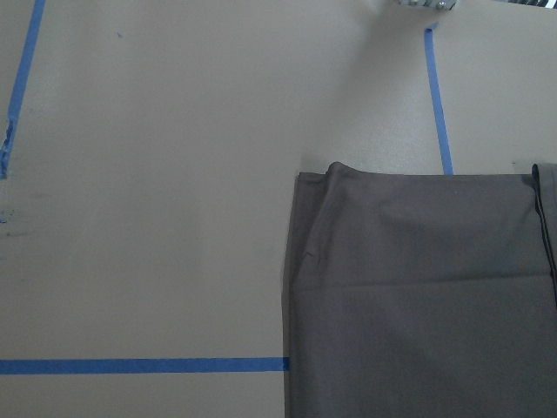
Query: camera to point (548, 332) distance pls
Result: 35.1 cm
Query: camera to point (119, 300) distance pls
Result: 31.3 cm
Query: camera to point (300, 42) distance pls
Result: 41.8 cm
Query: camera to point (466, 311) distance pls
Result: 34.7 cm
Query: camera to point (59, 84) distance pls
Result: 36.4 cm
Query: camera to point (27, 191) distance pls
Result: 33.0 cm
